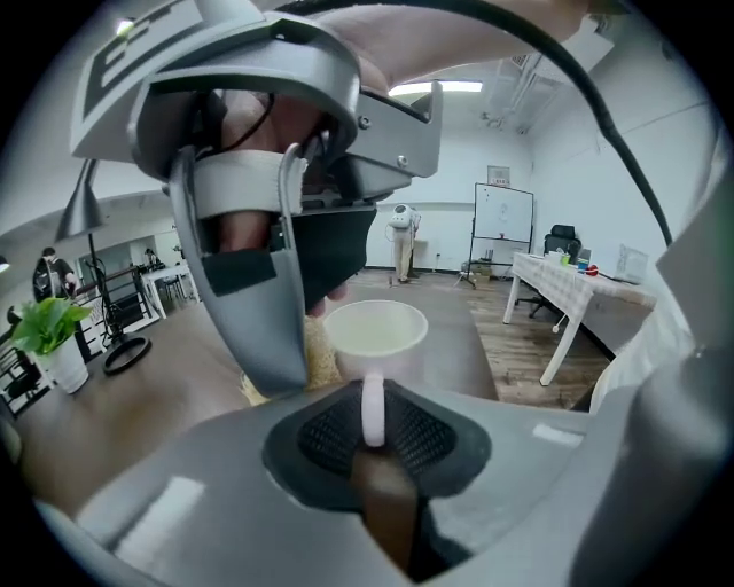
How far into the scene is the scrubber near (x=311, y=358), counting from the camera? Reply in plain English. The depth is 0.3 ft.
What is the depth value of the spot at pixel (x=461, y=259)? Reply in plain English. 11.1 ft from the camera.
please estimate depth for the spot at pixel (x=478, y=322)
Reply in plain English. Estimated at 5.8 ft.
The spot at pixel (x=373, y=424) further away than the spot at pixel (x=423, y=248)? nope
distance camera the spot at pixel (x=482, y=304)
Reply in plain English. Maybe 7.3 ft.
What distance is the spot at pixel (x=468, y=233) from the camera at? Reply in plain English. The camera is 10.3 ft from the spot at pixel (x=468, y=233).
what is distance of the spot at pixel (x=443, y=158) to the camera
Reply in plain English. The depth is 8.9 ft.
